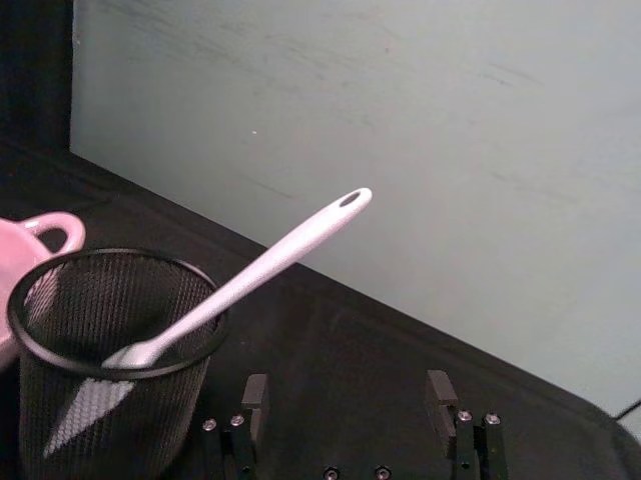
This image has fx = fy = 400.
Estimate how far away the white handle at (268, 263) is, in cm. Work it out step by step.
True size ≈ 13.0 cm
Endpoints: (156, 346), (370, 190)
Size in pixels = √((370 − 156)² + (346 − 190)²) = 265 px
Depth = focal length × true size / size in pixels = 400 × 13.0 / 265 = 19.6 cm
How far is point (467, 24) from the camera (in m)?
0.587
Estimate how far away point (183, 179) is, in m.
0.826
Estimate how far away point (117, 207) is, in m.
0.422
